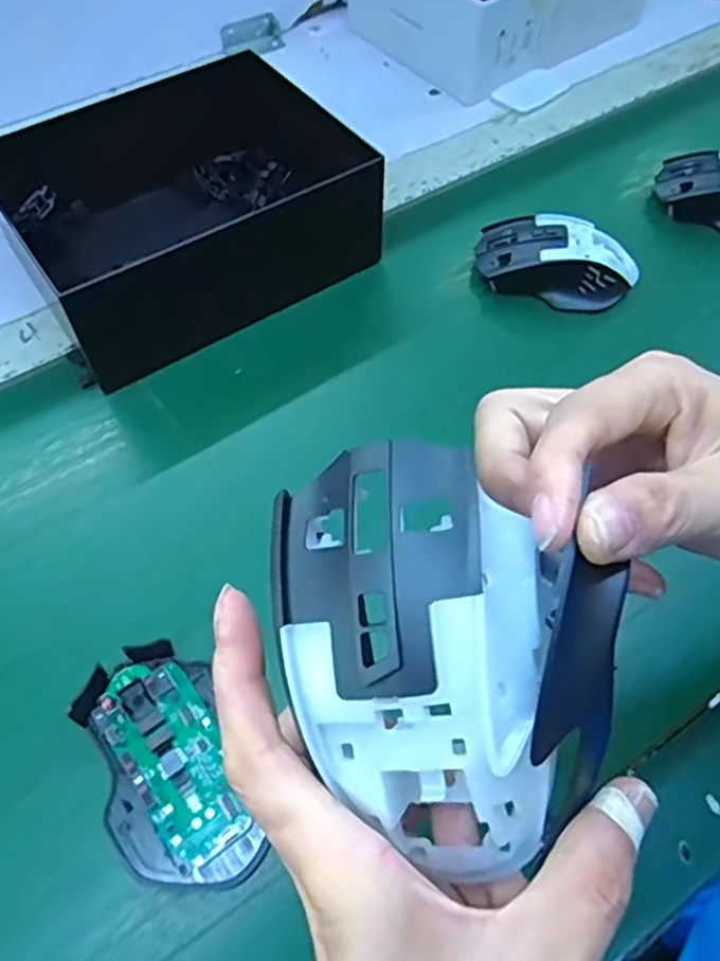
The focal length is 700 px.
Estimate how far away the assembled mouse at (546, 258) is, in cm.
49.7
